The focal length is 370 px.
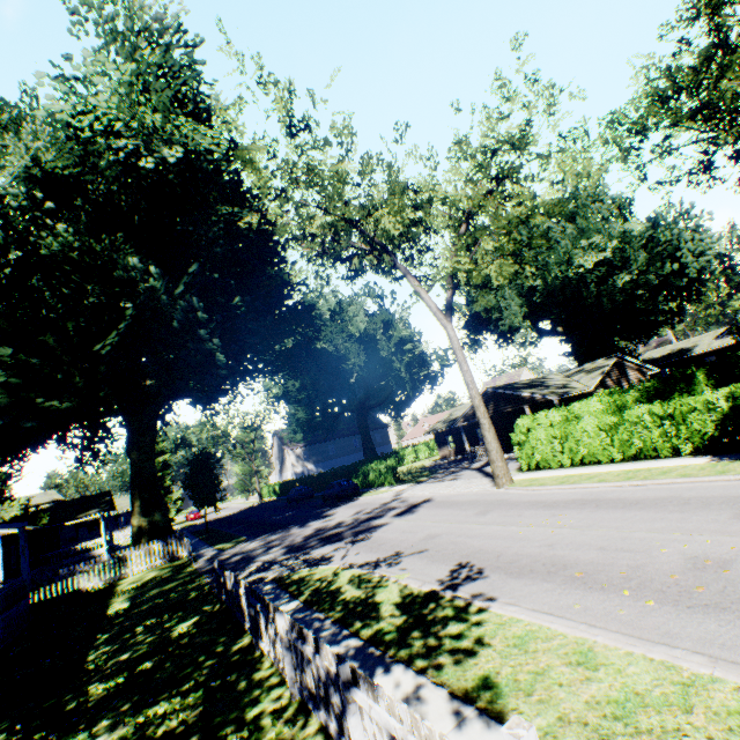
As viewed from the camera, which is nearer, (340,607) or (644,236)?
(340,607)

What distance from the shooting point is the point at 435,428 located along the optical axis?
4453cm

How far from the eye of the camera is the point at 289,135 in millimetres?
17625

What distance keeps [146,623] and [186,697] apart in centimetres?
640

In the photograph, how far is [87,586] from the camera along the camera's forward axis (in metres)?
20.9

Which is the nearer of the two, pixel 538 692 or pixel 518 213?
pixel 538 692

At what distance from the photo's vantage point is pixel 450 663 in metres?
5.64

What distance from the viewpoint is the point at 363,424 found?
56.6 meters

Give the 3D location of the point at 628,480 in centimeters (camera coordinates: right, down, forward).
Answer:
(917, 392, 1313)

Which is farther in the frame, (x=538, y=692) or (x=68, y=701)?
(x=68, y=701)

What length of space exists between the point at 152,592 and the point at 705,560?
64.0ft

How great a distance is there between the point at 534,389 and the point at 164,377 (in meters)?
25.7

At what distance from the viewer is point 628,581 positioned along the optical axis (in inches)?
267

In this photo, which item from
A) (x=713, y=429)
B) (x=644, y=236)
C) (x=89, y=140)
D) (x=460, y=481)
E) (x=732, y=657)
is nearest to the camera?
(x=732, y=657)

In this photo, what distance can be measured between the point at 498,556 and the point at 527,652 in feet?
14.5

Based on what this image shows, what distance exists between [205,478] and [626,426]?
1305 inches

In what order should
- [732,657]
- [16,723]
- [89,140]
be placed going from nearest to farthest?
1. [732,657]
2. [16,723]
3. [89,140]

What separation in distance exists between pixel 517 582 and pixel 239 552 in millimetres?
16722

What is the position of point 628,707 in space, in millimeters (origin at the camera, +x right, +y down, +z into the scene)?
(2829, 3690, 4051)

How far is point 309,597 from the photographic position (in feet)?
33.2

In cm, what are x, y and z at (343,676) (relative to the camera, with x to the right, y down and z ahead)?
(-29, 341, 411)

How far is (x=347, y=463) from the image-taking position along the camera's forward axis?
6644cm

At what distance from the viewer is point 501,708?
4.51m
